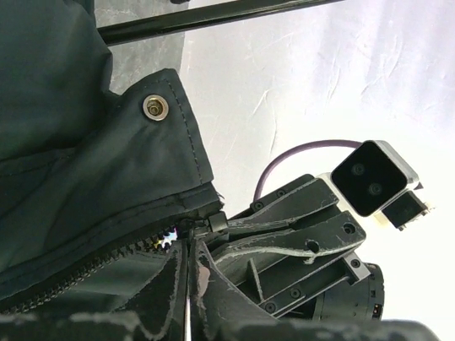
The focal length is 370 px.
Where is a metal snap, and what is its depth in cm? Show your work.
Pixel: (154, 106)
Edges: (146, 98), (165, 117)
Apparent size = √((165 - 146)² + (117 - 98)²) = 27 px
Physical size ≈ 1.1 cm
Depth = focal length × physical size / apparent size = 370 × 1.1 / 27 = 15.1 cm
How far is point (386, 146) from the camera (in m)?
0.251
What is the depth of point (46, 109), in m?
0.152
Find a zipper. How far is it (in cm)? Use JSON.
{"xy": [83, 270], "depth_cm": 14.1}
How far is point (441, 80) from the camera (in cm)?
54.7
